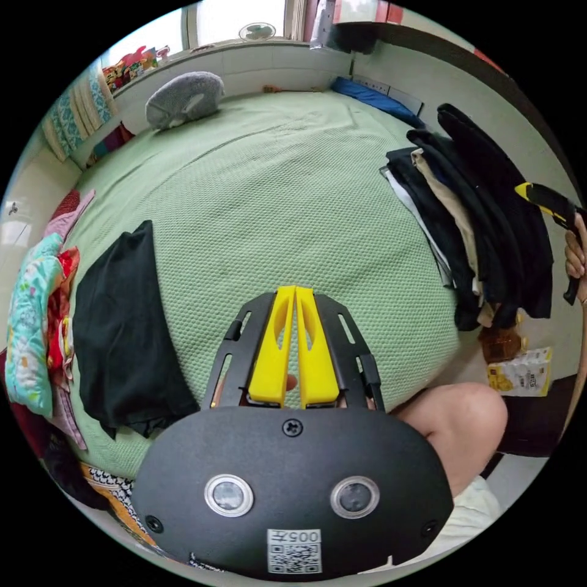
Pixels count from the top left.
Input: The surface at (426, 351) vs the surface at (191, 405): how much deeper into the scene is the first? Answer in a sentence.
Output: The depth offset of the surface at (426, 351) relative to the surface at (191, 405) is 4.7 cm.
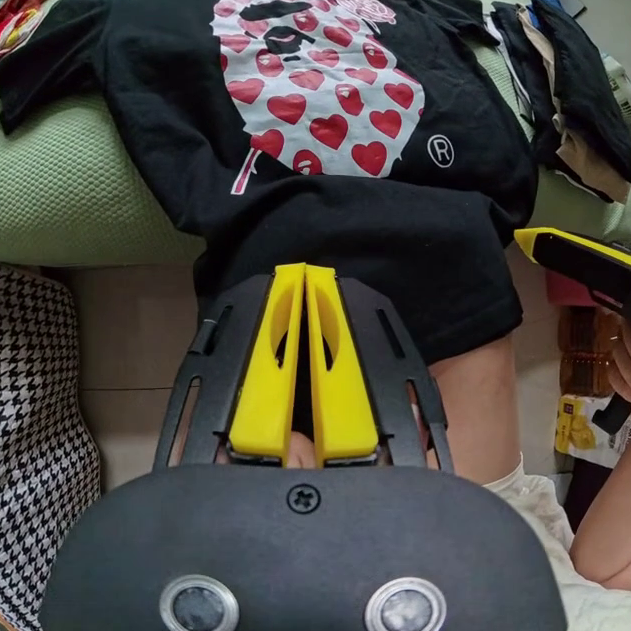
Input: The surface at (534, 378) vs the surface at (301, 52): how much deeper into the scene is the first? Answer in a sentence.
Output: The depth offset of the surface at (534, 378) relative to the surface at (301, 52) is 73.9 cm.
